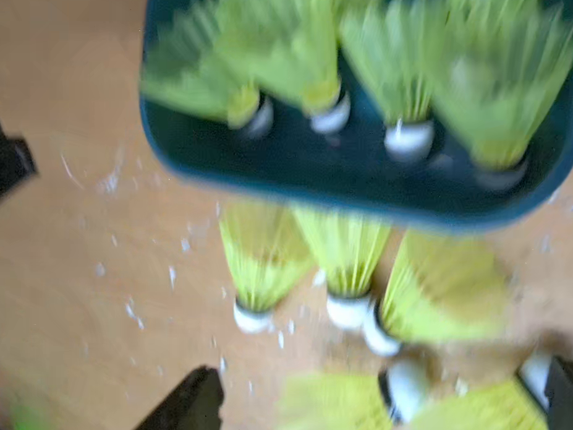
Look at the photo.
Q: How far is the surface at x=230, y=341 to the surface at x=444, y=236, in millimeters?
A: 179 millimetres
Q: What depth would a depth sensor at the camera report for the surface at x=520, y=241, in millimeters?
A: 201 millimetres
Q: Which is more close to camera, the surface at x=248, y=286 or the surface at x=347, y=24?
A: the surface at x=347, y=24
Q: What's the additional depth of the surface at x=230, y=341 compared with the surface at x=254, y=8, in millimeters?
A: 93 millimetres
Q: Between the surface at x=254, y=8 and the surface at x=433, y=175, how far is it, in millimeters?
A: 134 millimetres
